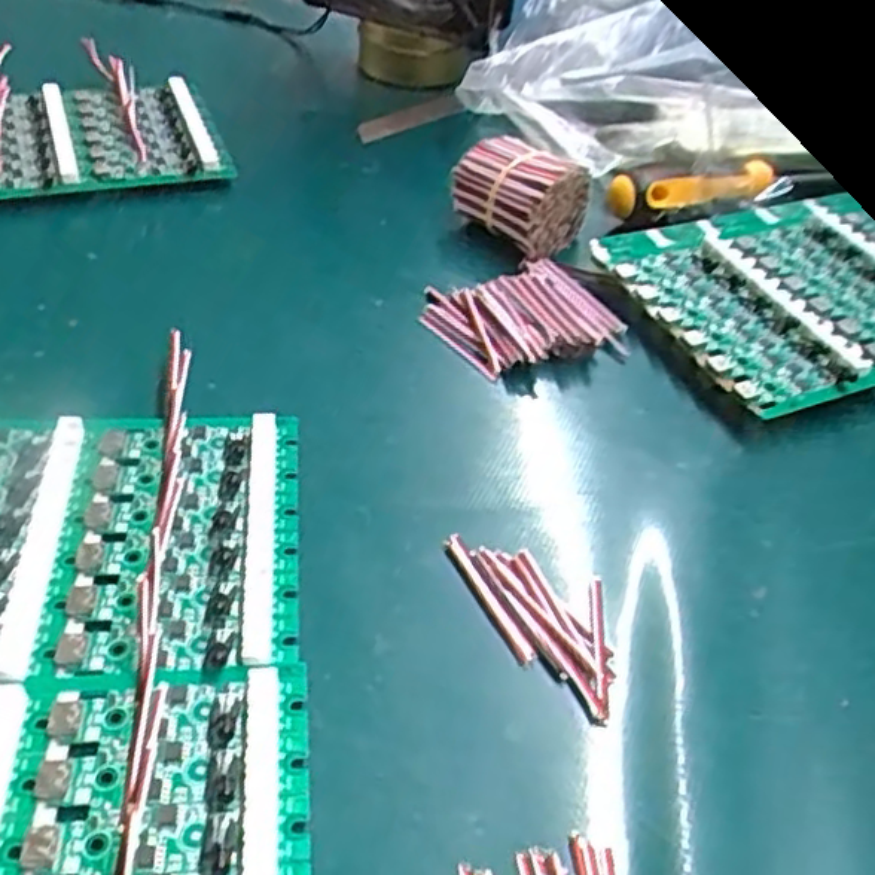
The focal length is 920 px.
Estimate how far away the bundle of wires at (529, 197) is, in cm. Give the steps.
Opposite edges: (464, 153), (579, 231)
True size parallel to the image plane: about 6.2 cm
Size in pixels = sqrt((579 - 464)^2 + (231 - 153)^2) = 139 px
Depth = focal length * true size / size in pixels = 920 * 6.2 / 139 = 41.0 cm
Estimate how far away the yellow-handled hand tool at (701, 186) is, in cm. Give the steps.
Opposite edges: (605, 199), (777, 179)
True size parallel to the image plane: about 8.0 cm
Size in pixels = sqrt((777 - 605)^2 + (199 - 179)^2) = 173 px
Depth = focal length * true size / size in pixels = 920 * 8.0 / 173 = 42.5 cm
